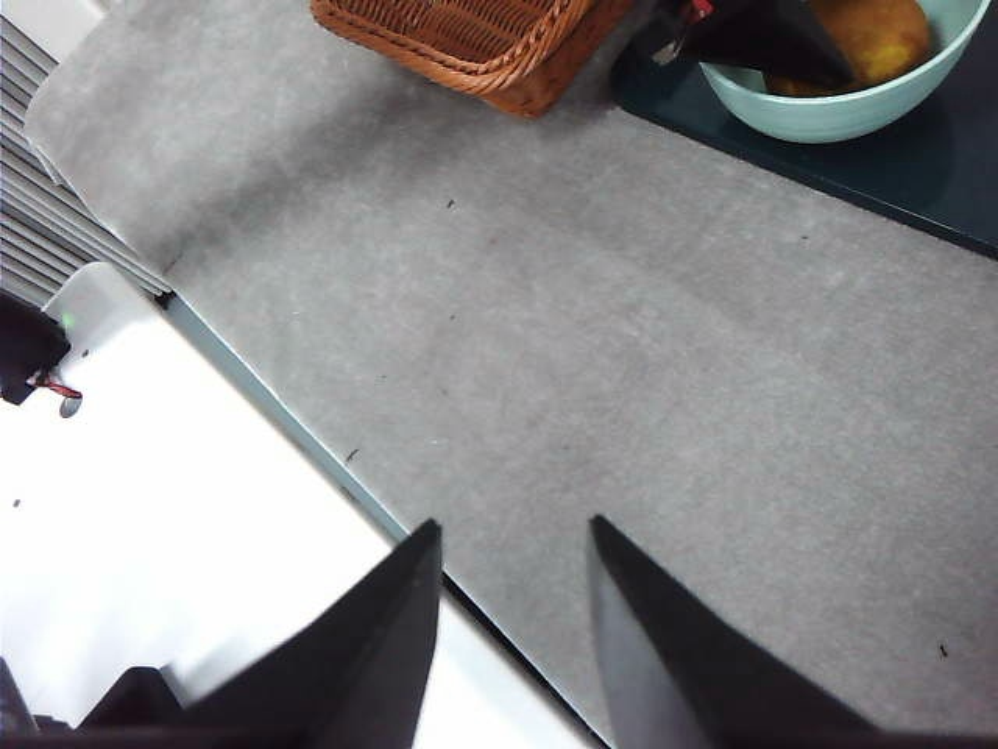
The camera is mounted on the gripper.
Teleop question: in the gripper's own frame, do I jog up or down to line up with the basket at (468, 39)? up
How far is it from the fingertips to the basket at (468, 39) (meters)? 0.407 m
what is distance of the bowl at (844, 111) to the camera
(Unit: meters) 0.289 m
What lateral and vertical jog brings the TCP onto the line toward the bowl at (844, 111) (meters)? 0.136 m to the right, then 0.067 m up
